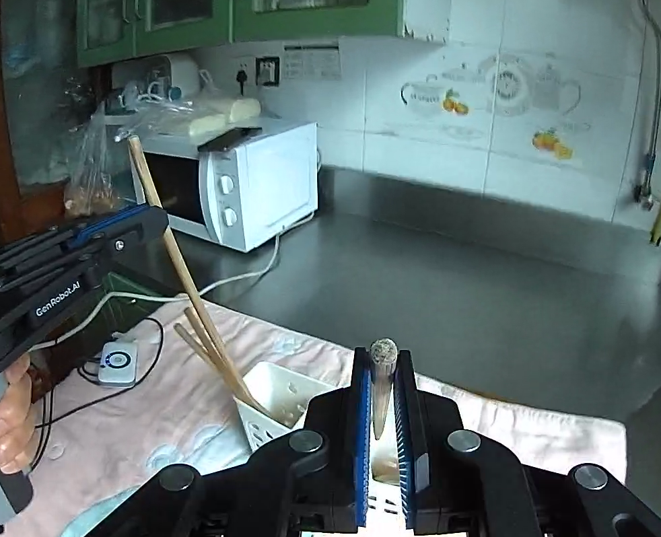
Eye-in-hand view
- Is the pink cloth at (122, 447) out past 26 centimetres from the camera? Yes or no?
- yes
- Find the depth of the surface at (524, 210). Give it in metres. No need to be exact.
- 0.91 metres
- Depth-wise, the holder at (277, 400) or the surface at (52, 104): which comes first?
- the holder at (277, 400)
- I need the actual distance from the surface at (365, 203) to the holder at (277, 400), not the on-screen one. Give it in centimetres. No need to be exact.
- 78 centimetres
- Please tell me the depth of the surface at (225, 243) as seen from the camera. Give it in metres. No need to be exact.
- 0.95 metres
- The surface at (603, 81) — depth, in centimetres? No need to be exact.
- 69 centimetres
